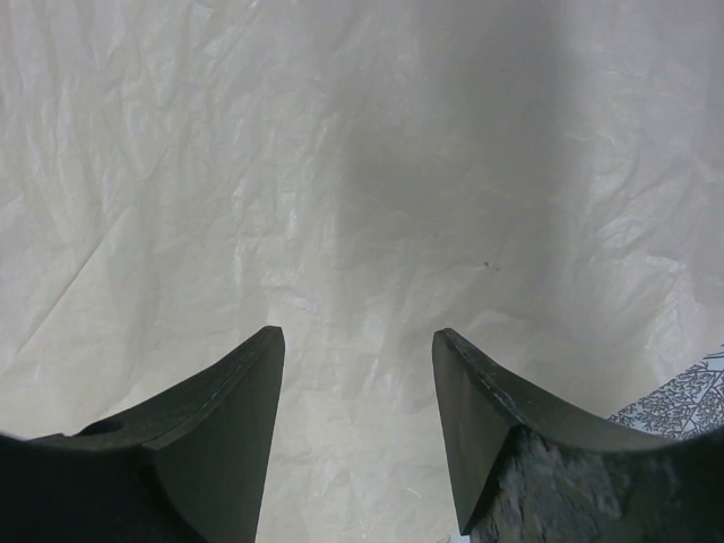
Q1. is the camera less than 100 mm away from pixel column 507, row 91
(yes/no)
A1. No.

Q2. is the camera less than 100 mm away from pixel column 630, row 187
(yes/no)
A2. No.

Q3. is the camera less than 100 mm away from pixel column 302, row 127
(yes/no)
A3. No.

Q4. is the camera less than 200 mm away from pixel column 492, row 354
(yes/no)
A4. No.

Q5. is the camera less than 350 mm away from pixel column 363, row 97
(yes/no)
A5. Yes.

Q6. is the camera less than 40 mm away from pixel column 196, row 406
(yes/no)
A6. No.

